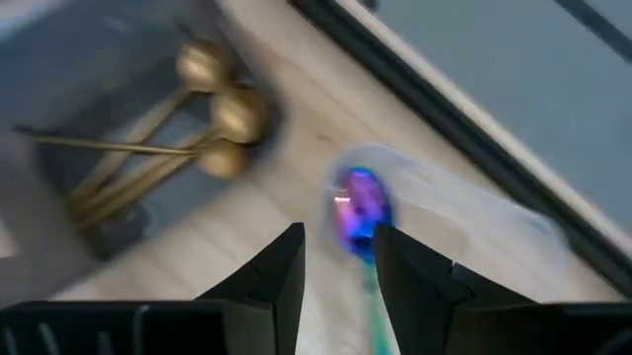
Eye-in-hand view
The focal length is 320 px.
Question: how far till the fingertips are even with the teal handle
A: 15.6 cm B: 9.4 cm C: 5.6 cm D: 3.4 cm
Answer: B: 9.4 cm

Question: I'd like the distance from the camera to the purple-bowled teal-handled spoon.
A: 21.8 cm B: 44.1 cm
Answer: A: 21.8 cm

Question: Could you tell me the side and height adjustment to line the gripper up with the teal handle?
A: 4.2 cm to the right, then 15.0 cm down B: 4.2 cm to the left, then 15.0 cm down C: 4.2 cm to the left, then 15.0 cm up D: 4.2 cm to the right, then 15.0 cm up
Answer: A: 4.2 cm to the right, then 15.0 cm down

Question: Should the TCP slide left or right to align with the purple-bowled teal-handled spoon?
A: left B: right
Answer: B: right

